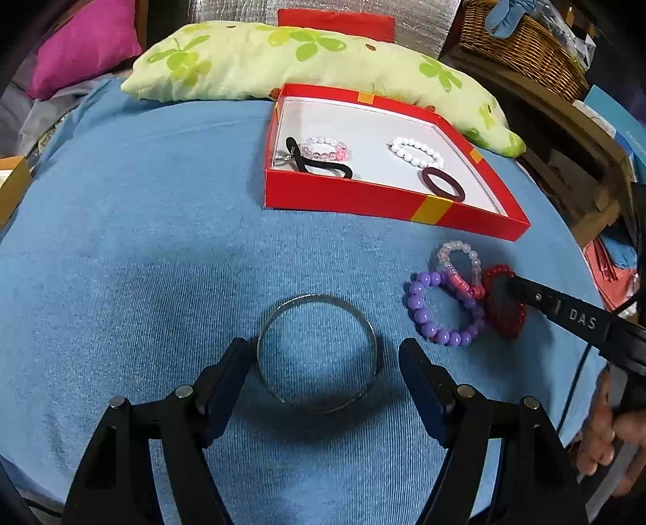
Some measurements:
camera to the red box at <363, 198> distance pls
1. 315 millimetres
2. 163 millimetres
2. 163 millimetres
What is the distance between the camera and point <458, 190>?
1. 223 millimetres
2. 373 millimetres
1. 223 millimetres
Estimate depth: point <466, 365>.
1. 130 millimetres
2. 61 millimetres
1. 130 millimetres
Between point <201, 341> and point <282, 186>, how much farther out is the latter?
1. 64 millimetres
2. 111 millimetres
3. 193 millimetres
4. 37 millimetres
4. 37 millimetres
